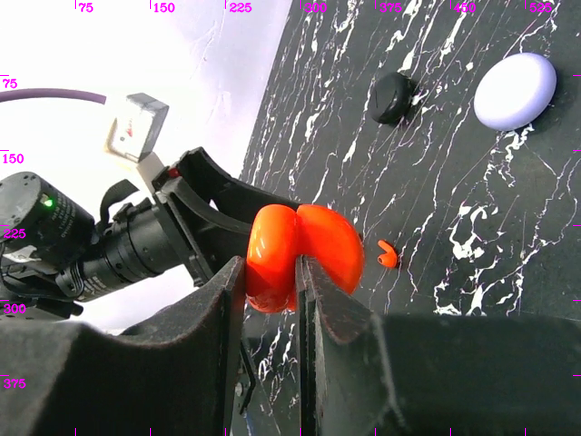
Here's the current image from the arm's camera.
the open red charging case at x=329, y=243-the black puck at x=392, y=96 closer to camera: The open red charging case.
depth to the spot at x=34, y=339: 3.2 cm.
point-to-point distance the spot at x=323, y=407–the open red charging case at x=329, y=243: 9.0 cm.
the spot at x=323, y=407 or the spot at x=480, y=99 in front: The spot at x=323, y=407.
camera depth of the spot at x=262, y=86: 74.4 cm.
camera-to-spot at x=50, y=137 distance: 65.0 cm.
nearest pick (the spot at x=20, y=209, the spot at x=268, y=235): The spot at x=268, y=235.
